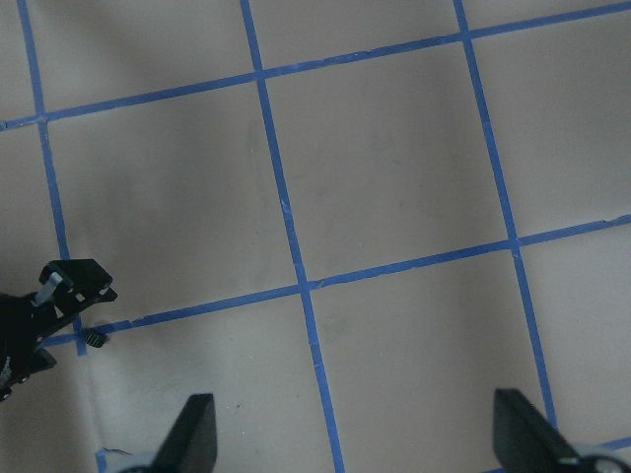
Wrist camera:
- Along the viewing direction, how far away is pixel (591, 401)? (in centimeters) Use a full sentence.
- Measured from the camera, pixel (591, 401) is 50.3 cm away.
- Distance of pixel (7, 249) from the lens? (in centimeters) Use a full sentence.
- The estimated depth of pixel (7, 249) from the camera is 49.3 cm.
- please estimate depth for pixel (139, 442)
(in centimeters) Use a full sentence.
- The distance between the lens and pixel (139, 442) is 48.7 cm.
